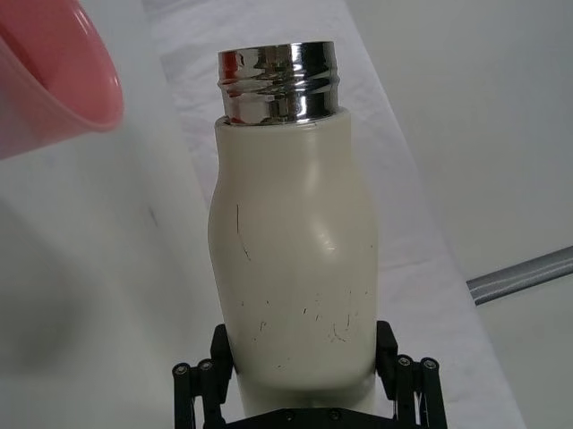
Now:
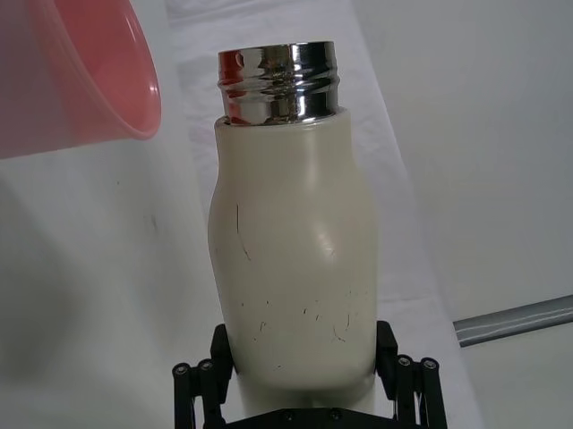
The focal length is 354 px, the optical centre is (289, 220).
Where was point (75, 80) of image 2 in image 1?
[17, 80]
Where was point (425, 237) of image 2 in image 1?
[428, 199]
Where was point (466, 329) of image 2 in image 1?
[482, 286]
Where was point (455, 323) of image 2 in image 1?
[469, 281]
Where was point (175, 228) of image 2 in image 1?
[175, 218]
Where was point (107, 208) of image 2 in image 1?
[102, 205]
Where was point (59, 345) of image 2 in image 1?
[67, 335]
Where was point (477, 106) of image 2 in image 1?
[472, 59]
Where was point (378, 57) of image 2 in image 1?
[363, 21]
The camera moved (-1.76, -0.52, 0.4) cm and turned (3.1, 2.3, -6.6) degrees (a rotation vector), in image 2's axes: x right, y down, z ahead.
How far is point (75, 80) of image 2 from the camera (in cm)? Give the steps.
Match in image 1: (17, 80)
Lens distortion: small
With the camera's turn undone = (17, 80) rotated by (-3.1, -2.3, 6.6) degrees = (17, 67)
Disparity in x = 17 - 75 = -58 px
Pixels from centre = 17 - 289 = -272 px
Depth = (focal length · move right - pixels from centre · move ahead) / disparity = (354 · (-1.76) - (-272) · 0.4) / (-58) = (-623.04 - (-108.8)) / (-58) = -514.24 / (-58) = 8.9 cm
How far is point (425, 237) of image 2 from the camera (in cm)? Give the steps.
Match in image 1: (428, 199)
Lens distortion: small
With the camera's turn undone = (428, 199) rotated by (-3.1, -2.3, 6.6) degrees = (412, 233)
Disparity in x = 412 - 425 = -13 px
Pixels from centre = 412 - 289 = 123 px
Depth = (focal length · move right - pixels from centre · move ahead) / disparity = (354 · (-1.76) - 123 · 0.4) / (-13) = (-623.04 - 49.2) / (-13) = -672.24 / (-13) = 51.7 cm
